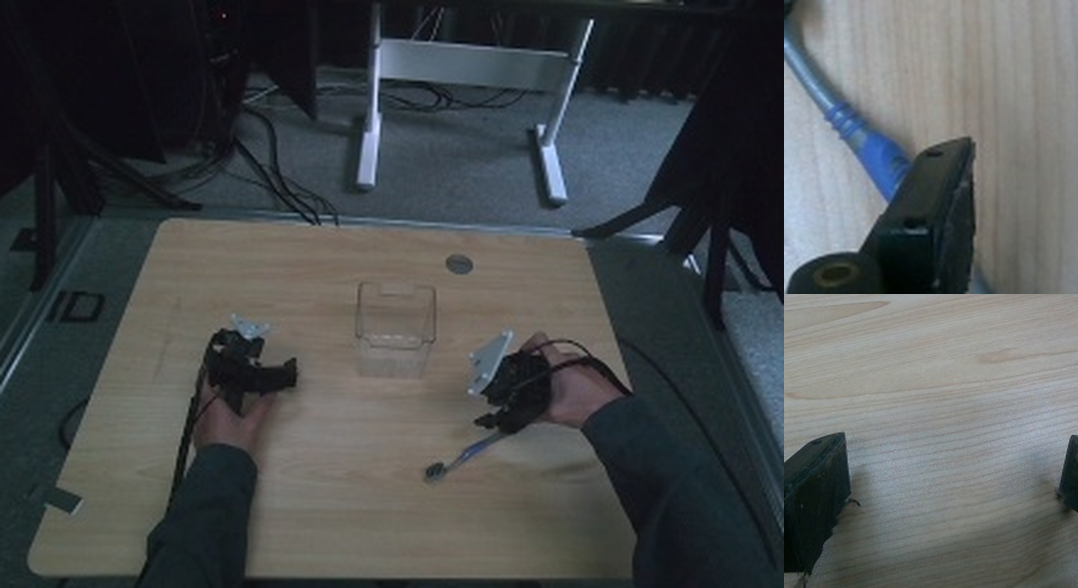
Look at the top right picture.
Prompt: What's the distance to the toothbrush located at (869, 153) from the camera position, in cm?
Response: 15.1 centimetres from the camera.

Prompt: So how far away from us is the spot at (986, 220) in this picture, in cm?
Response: 16.1 centimetres, roughly.

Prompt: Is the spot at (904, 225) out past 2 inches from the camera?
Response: yes

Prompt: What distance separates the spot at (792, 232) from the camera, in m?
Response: 0.162 metres from the camera.

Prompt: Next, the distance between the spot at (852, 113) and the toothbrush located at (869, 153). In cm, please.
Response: 1.3 centimetres

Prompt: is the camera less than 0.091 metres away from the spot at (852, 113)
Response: no

